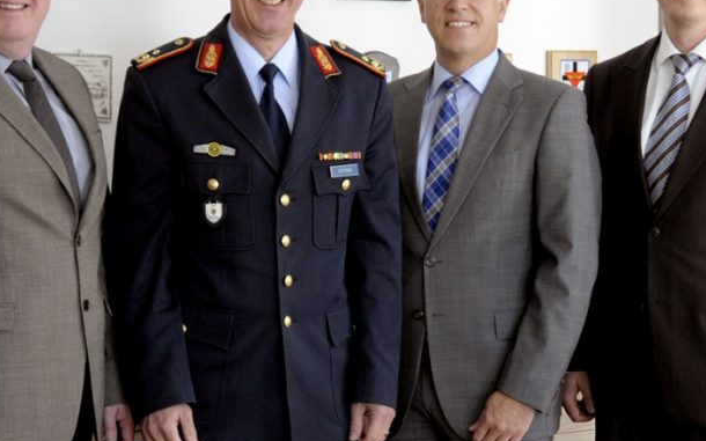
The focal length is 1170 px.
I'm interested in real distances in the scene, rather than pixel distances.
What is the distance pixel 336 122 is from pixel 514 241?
41 centimetres

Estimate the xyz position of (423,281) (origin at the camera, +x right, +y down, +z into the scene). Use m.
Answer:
(0.13, 0.12, 2.22)

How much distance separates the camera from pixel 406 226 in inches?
89.0

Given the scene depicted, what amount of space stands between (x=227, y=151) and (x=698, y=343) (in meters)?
0.99

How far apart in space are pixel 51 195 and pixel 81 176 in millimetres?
132

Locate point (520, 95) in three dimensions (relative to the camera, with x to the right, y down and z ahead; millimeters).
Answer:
(316, -237, 2252)

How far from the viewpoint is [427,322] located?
7.28 ft

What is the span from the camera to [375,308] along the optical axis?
7.01ft

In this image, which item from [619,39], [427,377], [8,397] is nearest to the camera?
[8,397]

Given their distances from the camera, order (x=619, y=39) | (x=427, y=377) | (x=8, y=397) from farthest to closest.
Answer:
1. (x=619, y=39)
2. (x=427, y=377)
3. (x=8, y=397)

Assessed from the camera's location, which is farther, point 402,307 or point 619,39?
point 619,39

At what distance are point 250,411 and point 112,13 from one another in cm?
114

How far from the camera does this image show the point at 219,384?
79.9 inches

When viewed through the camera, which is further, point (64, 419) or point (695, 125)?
point (695, 125)

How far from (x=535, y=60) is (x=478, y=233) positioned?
1.21 m

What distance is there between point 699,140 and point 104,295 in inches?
45.9

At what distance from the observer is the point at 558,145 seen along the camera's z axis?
2.21m

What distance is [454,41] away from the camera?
88.9 inches

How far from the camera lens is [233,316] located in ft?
6.65

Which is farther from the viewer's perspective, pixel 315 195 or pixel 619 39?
pixel 619 39

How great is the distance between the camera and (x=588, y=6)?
10.9 feet

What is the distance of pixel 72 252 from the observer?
6.48ft

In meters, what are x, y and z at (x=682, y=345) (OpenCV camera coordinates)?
(0.64, 0.24, 2.31)
